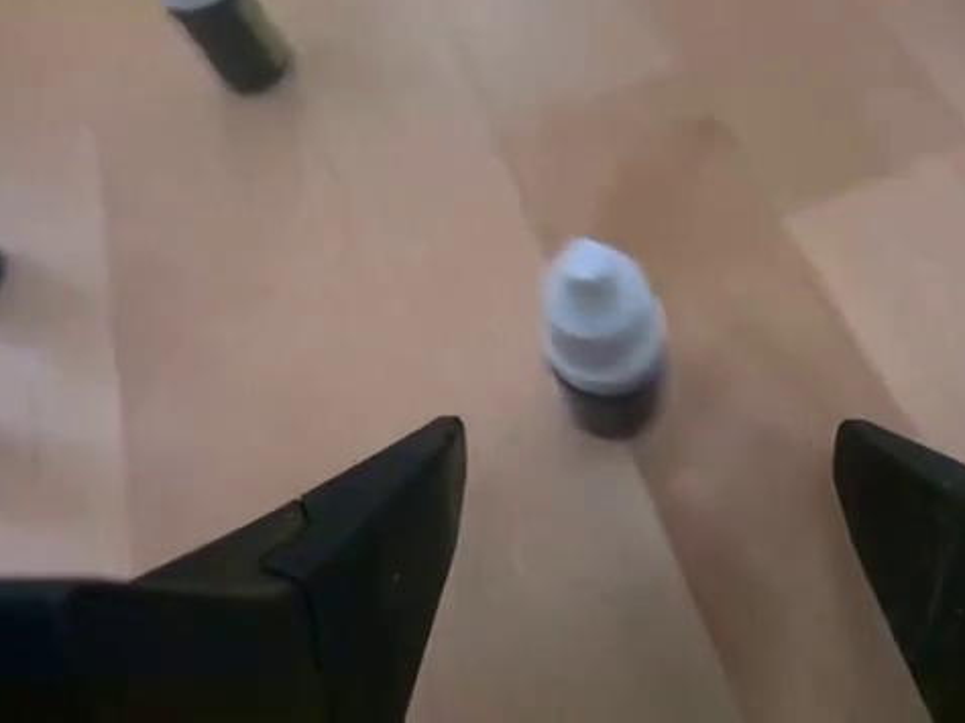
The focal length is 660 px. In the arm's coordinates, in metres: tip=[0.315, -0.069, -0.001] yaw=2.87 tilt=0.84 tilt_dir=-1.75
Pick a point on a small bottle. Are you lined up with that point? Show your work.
Small bottle: at (605, 316)
Going straight down, the gripper lands at: (646, 477)
Error right in the image ≈ -0.004 m
Error up in the image ≈ 0.008 m
Image right, in the arm's axes = (cos(yaw), sin(yaw)) = (cos(2.87), sin(2.87)) = (-0.963, 0.268)
Image up, in the arm's axes = (-sin(yaw), cos(yaw)) = (-0.268, -0.963)
Move = error right × image right + error up × image up = -0.004 × (-0.963, 0.268) + 0.008 × (-0.268, -0.963) = (0.002, -0.009) m
New position = tip + move = (0.315, -0.069) + (0.002, -0.009) = (0.317, -0.078) m
Length of the move = √(0.002² + (-0.009)²) = 0.009 m
Lined up (within 0.02 m)? 0.009 < 0.02, so yes
